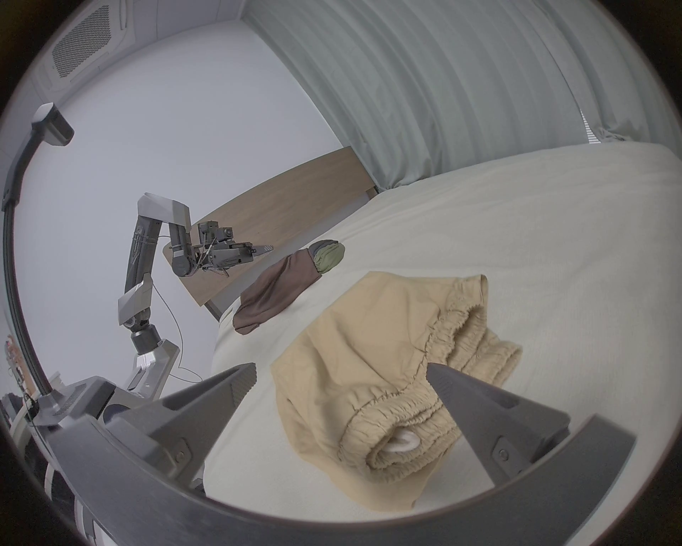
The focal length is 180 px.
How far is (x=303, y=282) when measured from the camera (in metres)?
0.548

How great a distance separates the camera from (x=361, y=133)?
1.179 metres

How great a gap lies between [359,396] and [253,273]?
1037mm

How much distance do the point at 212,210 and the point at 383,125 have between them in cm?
122.7

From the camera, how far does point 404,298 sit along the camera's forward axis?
8.95 inches

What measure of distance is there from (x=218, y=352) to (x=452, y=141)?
4.827 feet

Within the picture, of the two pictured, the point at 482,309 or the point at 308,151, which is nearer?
the point at 482,309

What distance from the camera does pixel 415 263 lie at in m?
0.331

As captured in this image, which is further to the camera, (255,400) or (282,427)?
(255,400)

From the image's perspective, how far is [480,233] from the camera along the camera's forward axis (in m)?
0.286

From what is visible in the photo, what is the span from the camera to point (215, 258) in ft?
1.176

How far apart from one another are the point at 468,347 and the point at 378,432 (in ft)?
0.314

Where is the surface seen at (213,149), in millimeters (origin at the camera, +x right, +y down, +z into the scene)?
(-794, -777, 875)

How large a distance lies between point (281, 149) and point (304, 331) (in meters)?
1.299

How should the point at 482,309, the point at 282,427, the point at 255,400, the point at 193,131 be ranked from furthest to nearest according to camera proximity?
1. the point at 193,131
2. the point at 255,400
3. the point at 282,427
4. the point at 482,309

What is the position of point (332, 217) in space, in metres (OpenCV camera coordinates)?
(-0.057, -0.395, 1.263)

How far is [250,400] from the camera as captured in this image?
0.245 m

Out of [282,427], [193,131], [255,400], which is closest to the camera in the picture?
[282,427]

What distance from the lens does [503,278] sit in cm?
18.3

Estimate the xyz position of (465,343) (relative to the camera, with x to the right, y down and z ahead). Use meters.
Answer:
(0.103, 0.057, 0.128)

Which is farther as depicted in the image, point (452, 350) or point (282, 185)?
point (282, 185)

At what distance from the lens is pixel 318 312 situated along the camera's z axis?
1.271ft

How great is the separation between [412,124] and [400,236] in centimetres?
93.5
